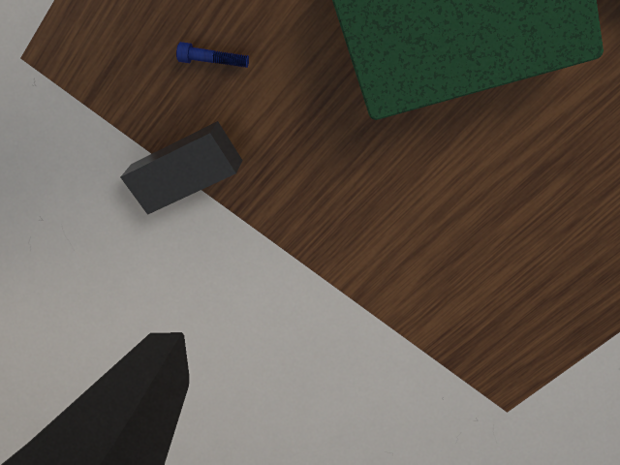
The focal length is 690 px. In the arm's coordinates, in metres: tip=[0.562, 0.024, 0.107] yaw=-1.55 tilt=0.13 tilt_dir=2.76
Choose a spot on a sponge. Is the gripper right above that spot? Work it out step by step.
Sponge: at (460, 46)
Going straight down, the gripper lands at: (412, 49)
Error right in the image ≈ 0.019 m
Error up in the image ≈ 0.002 m
Image right, in the arm's axes = (cos(yaw), sin(yaw)) = (cos(-1.55), sin(-1.55)) = (0.021, -1.000)
Image up, in the arm's axes = (-sin(yaw), cos(yaw)) = (1.000, 0.021)
Move = error right × image right + error up × image up = 0.019 × (0.021, -1.000) + 0.002 × (1.000, 0.021) = (0.002, -0.019) m
Target = tip + move = (0.562, 0.024) + (0.002, -0.019) = (0.564, 0.005) m
Length of the move = √(0.002² + (-0.019)²) = 0.019 m
Lined up (within 0.02 m)? 0.019 < 0.02, so yes
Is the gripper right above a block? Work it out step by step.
Block: at (182, 169)
Going straight down, the gripper lands at: (412, 49)
Error right in the image ≈ -0.112 m
Error up in the image ≈ -0.067 m
Image right, in the arm's axes = (cos(yaw), sin(yaw)) = (cos(-1.55), sin(-1.55)) = (0.021, -1.000)
Image up, in the arm's axes = (-sin(yaw), cos(yaw)) = (1.000, 0.021)
Move = error right × image right + error up × image up = -0.112 × (0.021, -1.000) + (-0.067) × (1.000, 0.021) = (-0.069, 0.111) m
Target = tip + move = (0.562, 0.024) + (-0.069, 0.111) = (0.493, 0.135) m
Length of the move = √((-0.069)² + 0.111²) = 0.131 m
Lined up (within 0.02 m)? 0.131 ≥ 0.02, so no
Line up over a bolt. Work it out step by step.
Bolt: at (209, 55)
Going straight down, the gripper lands at: (412, 49)
Error right in the image ≈ -0.094 m
Error up in the image ≈ -0.012 m
Image right, in the arm's axes = (cos(yaw), sin(yaw)) = (cos(-1.55), sin(-1.55)) = (0.021, -1.000)
Image up, in the arm's axes = (-sin(yaw), cos(yaw)) = (1.000, 0.021)
Move = error right × image right + error up × image up = -0.094 × (0.021, -1.000) + (-0.012) × (1.000, 0.021) = (-0.014, 0.094) m
Target = tip + move = (0.562, 0.024) + (-0.014, 0.094) = (0.548, 0.118) m
Length of the move = √((-0.014)² + 0.094²) = 0.095 m
Lined up before moving (within 0.02 m)? 0.095 ≥ 0.02, so no
